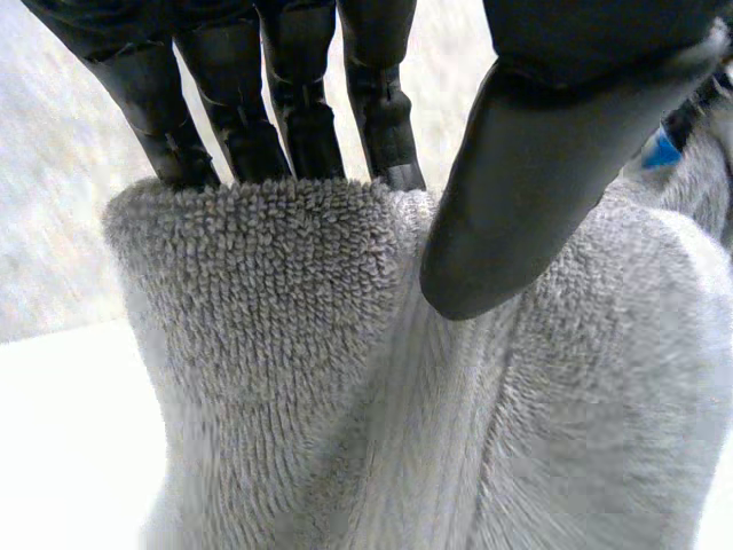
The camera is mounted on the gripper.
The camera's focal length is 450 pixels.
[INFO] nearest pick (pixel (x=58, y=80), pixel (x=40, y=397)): pixel (x=40, y=397)
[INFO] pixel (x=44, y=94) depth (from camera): 49.7 centimetres
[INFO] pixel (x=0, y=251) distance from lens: 50.1 centimetres
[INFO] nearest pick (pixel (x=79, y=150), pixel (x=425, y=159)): pixel (x=79, y=150)
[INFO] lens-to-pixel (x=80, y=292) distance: 55.2 centimetres
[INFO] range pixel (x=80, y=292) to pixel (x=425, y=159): 59.0 centimetres
